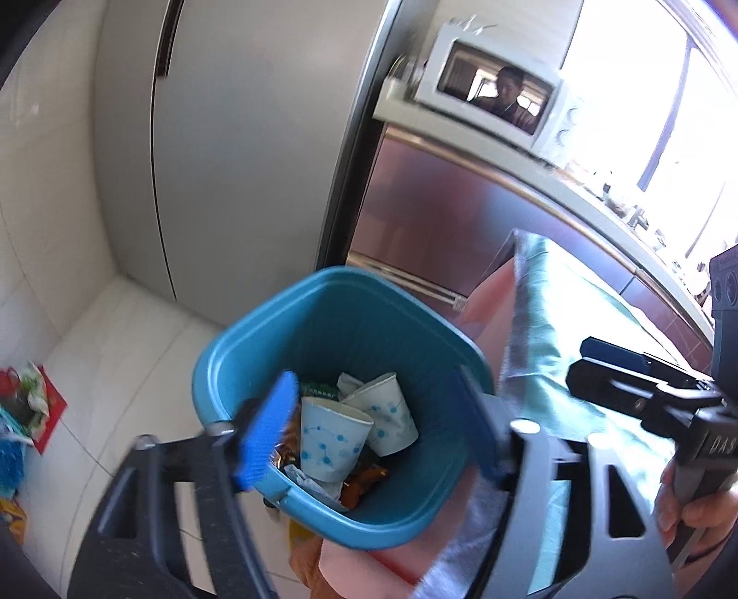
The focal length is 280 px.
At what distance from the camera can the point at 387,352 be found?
0.969ft

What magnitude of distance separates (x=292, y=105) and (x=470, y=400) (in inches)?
19.93

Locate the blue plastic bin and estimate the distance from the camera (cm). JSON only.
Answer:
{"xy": [258, 341], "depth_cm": 21.6}

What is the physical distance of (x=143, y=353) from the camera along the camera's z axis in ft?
2.38

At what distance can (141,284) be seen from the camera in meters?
0.89

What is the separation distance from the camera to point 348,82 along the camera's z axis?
355 mm

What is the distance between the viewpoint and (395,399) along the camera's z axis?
0.899ft

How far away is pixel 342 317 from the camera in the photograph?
288 millimetres

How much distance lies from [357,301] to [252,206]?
41.0 centimetres

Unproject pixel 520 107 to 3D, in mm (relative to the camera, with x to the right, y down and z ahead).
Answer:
(369, -474, 513)

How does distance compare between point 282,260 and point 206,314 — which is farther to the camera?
point 206,314

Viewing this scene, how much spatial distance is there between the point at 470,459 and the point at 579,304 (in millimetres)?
217

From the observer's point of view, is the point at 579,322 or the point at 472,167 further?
the point at 472,167

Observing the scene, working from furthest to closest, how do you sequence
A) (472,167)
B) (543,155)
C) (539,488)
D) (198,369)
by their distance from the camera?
(543,155), (472,167), (198,369), (539,488)

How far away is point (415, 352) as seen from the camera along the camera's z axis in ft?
0.91

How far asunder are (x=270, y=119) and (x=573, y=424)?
1.915ft

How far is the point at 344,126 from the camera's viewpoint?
40.9 cm

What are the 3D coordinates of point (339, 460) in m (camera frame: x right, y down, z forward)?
(-0.031, 0.157, 0.243)
